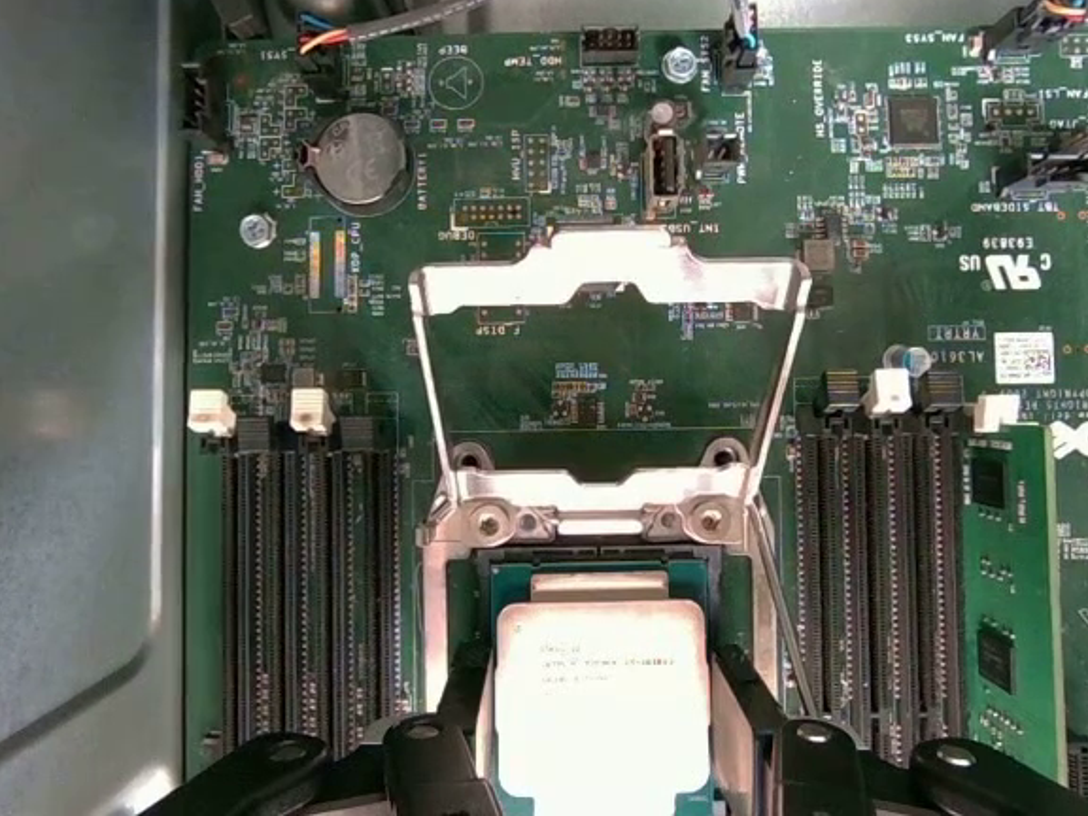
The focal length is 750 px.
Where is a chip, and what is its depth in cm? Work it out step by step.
Location: (915, 118)
Edges: (888, 120), (939, 120)
Apparent size = 939 - 888 = 51 px
Real size ≈ 1.1 cm
Distance from the camera = focal length × real size / apparent size = 750 × 1.1 / 51 = 16.2 cm
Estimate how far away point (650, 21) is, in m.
0.182
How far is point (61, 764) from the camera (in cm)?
12.6
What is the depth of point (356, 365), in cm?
16.5
